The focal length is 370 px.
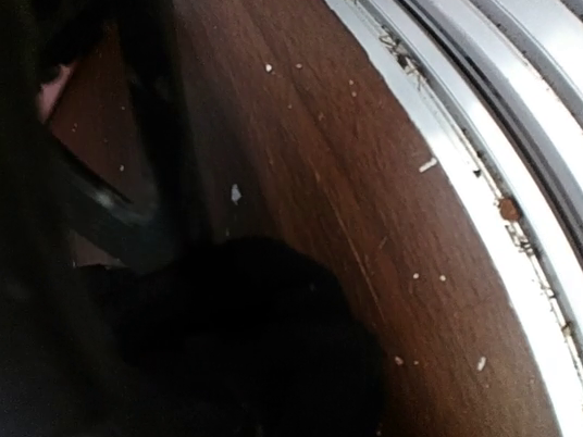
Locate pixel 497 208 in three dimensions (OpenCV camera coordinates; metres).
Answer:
(0.060, -0.003, 0.095)

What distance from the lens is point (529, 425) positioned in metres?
0.073

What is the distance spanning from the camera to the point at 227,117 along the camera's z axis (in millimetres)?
144

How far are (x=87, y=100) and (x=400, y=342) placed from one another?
236 millimetres

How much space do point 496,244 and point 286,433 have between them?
0.073 metres

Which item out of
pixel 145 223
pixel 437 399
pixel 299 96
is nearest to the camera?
pixel 145 223

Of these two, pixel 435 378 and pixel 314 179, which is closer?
pixel 435 378

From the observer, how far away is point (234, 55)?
0.496ft

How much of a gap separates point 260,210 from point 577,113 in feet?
0.361

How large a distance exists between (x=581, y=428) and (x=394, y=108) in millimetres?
115

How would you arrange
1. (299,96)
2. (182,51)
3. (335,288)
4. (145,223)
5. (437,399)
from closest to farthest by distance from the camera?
(145,223) < (437,399) < (335,288) < (299,96) < (182,51)

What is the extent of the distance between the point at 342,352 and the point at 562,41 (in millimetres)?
120

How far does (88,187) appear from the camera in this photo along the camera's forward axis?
65 mm

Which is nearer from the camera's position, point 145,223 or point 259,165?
point 145,223

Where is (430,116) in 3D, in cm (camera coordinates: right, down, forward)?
(4.3, -3.2, 10.6)

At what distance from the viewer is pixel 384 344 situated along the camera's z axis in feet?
0.322

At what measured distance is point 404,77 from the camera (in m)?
0.112

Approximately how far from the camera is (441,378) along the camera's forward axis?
3.48 inches

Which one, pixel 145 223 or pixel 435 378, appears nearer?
pixel 145 223

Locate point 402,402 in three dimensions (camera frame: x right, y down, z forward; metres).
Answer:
(0.032, 0.052, 0.092)

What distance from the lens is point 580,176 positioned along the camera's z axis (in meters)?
0.081

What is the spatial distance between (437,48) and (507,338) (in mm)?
95

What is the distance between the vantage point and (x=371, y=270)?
0.344ft
